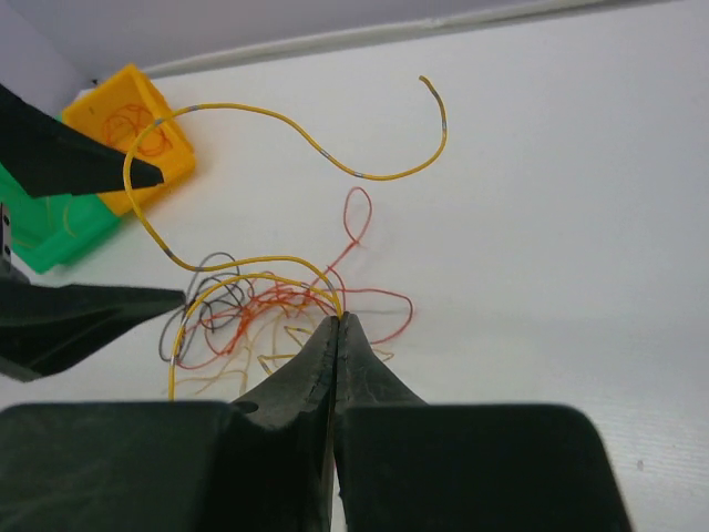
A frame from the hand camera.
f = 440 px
nearest pick (the spot at (212, 477), the spot at (247, 191))	spot at (212, 477)
the spot at (668, 494) distance to camera (cm)	28.0
depth to the spot at (75, 155) (cm)	24.7
